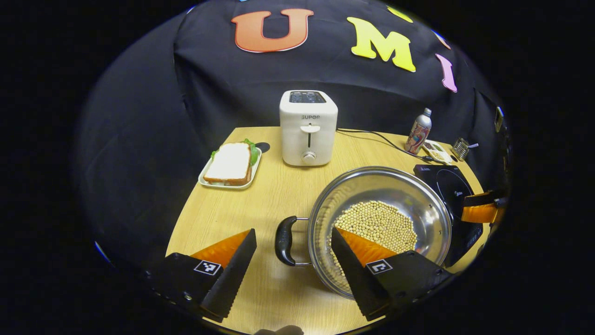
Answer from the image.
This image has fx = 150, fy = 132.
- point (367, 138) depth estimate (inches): 18
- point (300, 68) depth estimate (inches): 16
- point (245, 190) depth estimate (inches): 11
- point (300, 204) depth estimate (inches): 10
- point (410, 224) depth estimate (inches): 8
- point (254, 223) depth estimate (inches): 9
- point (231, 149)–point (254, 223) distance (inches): 8
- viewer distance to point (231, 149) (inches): 13
